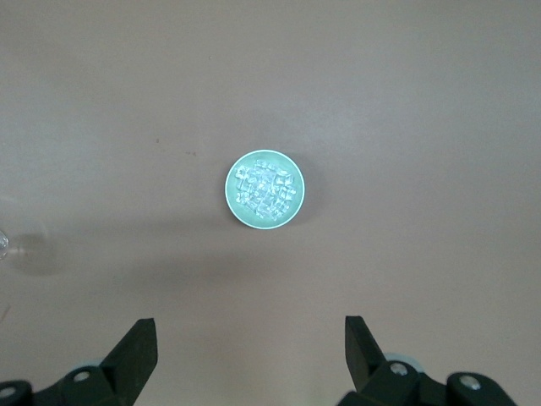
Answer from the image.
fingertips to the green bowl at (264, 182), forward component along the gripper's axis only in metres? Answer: 0.428m from the fingertips.
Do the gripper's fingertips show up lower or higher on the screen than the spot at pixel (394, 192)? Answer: In the photo, the gripper's fingertips appear lower than the spot at pixel (394, 192).
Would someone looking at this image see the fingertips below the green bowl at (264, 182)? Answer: Yes.
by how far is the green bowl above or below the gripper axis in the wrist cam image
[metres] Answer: Jog 0.050m up.
